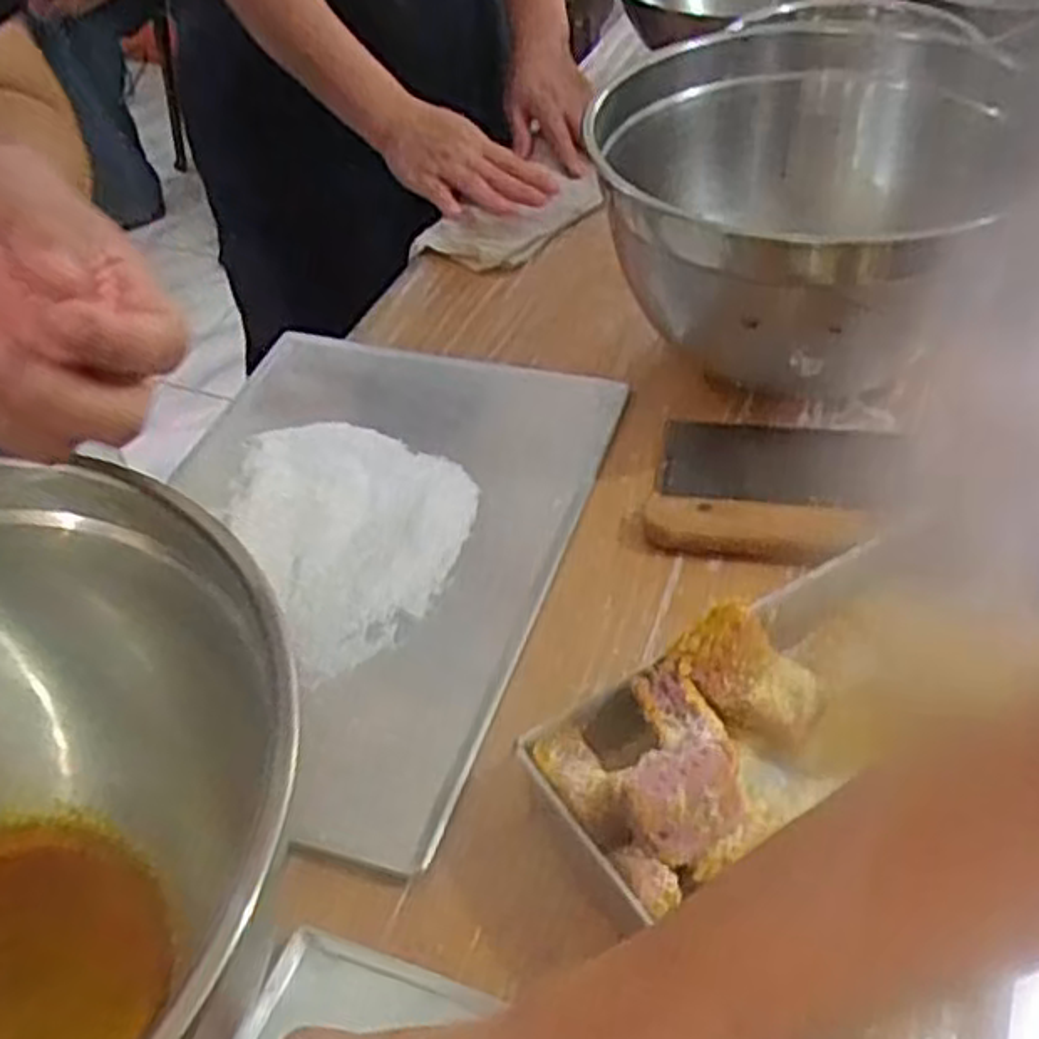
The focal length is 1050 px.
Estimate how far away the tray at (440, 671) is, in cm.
62.0
